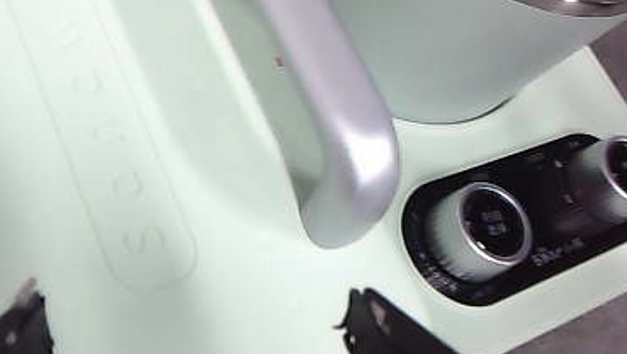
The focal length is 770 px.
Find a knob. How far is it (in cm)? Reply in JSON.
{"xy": [478, 228], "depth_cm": 28.1}
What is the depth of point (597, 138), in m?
0.35
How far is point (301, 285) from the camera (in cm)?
23.5
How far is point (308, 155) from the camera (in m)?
0.25
